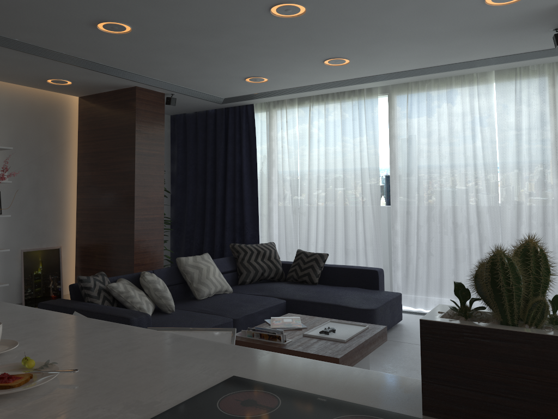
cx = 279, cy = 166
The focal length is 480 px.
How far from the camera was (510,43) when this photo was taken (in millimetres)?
4146

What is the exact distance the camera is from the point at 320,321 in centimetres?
354

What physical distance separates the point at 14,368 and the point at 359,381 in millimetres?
939

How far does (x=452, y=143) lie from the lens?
17.0 ft

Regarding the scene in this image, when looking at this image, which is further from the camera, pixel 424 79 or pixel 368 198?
pixel 368 198

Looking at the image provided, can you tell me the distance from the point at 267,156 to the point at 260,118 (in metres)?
0.57

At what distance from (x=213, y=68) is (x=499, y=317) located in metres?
4.18

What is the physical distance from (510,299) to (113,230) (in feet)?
17.1

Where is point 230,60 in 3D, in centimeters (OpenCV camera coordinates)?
(-46, -100, 456)

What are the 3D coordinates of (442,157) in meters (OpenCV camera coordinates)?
(1.79, -0.09, 5.29)

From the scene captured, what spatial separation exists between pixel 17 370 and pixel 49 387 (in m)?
0.17

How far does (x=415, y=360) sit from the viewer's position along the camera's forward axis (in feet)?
12.1

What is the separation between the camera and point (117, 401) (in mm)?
1130

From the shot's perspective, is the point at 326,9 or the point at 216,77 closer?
the point at 326,9

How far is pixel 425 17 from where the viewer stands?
3.53 m

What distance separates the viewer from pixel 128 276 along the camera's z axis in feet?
13.5

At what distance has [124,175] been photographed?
18.2 ft

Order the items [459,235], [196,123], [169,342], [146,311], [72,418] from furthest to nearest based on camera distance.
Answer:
[196,123] → [459,235] → [146,311] → [169,342] → [72,418]

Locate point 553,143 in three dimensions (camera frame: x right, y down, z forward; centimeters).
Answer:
(271, -23, 475)

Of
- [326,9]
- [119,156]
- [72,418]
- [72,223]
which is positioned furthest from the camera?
[72,223]

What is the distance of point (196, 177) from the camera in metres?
7.13

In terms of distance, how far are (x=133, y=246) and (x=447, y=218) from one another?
349 cm
